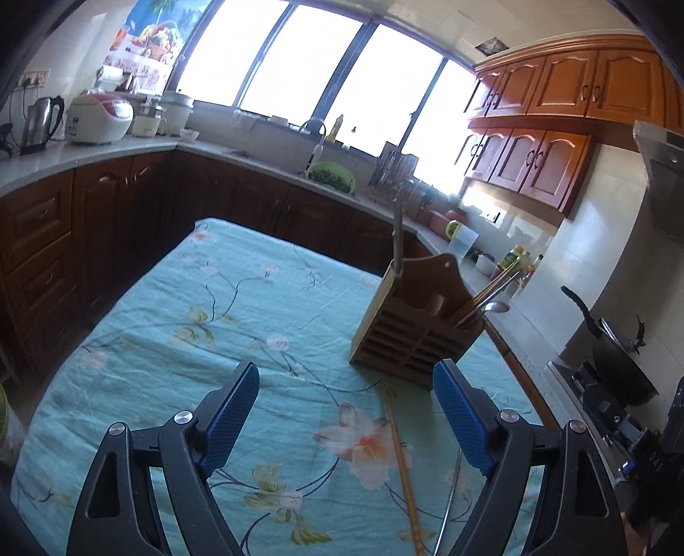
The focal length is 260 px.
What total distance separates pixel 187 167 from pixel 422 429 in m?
1.518

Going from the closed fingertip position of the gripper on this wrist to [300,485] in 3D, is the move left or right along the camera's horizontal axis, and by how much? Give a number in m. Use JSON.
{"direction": "left", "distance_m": 0.041}

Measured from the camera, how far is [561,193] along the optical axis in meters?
0.808

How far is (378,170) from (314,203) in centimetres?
60.4

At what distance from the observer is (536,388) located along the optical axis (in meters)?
0.497

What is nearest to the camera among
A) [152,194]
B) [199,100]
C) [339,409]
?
[339,409]

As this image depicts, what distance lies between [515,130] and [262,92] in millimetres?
1764

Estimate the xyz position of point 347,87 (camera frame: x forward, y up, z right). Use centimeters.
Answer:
(145.4, 143.5, 1.9)

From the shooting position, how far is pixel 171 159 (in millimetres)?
1085

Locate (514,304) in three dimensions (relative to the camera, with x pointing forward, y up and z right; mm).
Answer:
(1038, -58, 774)

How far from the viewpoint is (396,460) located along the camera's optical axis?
262 millimetres

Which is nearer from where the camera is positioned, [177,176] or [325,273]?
[325,273]

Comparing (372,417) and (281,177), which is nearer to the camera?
(372,417)

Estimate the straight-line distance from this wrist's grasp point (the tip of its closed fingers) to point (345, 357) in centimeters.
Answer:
26.3

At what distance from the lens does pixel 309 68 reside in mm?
1404

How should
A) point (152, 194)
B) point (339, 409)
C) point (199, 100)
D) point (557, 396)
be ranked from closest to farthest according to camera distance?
point (339, 409) → point (557, 396) → point (152, 194) → point (199, 100)

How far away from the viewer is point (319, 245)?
1.443m

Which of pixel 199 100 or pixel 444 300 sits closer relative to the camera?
pixel 444 300

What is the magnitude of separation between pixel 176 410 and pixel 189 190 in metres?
1.385

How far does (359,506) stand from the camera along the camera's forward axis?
0.198 m

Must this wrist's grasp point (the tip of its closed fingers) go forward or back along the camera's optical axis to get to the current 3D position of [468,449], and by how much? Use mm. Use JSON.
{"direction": "back", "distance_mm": 57}

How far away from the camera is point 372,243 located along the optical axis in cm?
145.5

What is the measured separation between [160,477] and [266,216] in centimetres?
133.6

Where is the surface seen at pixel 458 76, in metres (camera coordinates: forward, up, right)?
(1.338, 1.590, 0.840)

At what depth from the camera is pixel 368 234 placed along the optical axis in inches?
56.19

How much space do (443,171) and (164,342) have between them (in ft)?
6.422

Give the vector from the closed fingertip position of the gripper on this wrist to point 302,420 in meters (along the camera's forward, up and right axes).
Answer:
(0.134, -0.107, -0.046)
